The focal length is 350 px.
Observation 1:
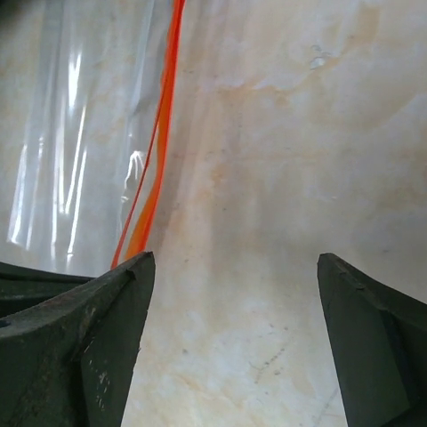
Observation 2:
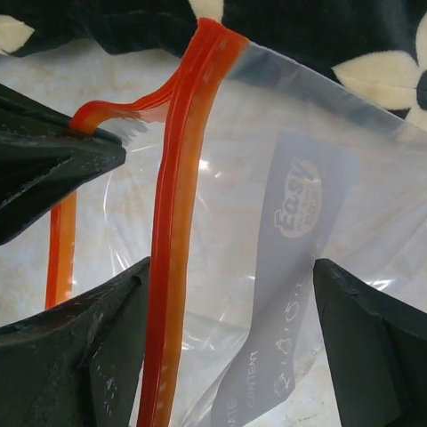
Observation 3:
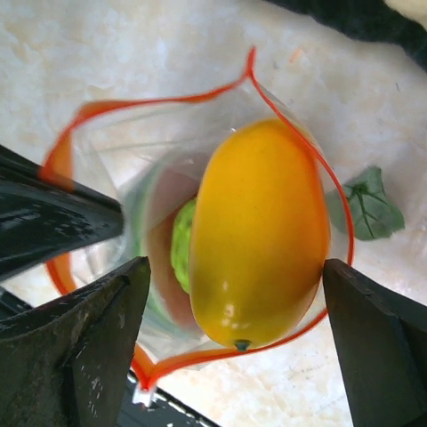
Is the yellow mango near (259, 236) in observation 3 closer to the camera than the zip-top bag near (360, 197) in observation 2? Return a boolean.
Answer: True
